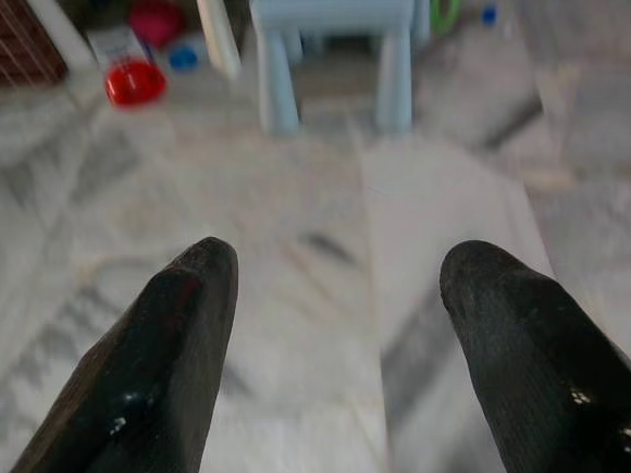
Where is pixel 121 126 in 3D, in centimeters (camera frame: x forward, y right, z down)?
(106.7, -47.0, -26.6)

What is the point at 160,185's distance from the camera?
97.0 centimetres

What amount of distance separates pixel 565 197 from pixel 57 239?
41.36 inches

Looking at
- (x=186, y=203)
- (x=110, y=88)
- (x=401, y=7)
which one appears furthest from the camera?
(x=110, y=88)

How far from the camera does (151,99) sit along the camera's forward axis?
1101 mm

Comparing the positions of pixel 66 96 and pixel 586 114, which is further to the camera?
pixel 66 96

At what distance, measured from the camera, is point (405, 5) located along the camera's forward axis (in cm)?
80.6

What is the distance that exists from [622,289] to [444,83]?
0.586 metres

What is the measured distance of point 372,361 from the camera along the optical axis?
764 millimetres

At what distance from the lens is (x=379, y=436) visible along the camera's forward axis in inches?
27.81

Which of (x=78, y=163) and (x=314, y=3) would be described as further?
(x=78, y=163)

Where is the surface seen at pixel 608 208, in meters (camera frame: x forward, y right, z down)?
(0.885, 0.588, -0.057)

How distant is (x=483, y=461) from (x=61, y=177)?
3.325 ft

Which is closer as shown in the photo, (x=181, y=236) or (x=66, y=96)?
(x=181, y=236)

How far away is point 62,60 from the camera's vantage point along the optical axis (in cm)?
115.4

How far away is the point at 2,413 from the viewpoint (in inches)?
30.10

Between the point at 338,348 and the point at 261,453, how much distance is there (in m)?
0.209

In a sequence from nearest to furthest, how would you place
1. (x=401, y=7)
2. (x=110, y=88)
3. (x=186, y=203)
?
(x=401, y=7) < (x=186, y=203) < (x=110, y=88)

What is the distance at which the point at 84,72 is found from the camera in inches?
46.38

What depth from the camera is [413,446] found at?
0.697 m

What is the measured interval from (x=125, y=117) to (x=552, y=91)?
3.343ft

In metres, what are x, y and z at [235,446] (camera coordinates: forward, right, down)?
(0.714, -0.128, 0.338)

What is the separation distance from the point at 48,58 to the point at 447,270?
1312 millimetres
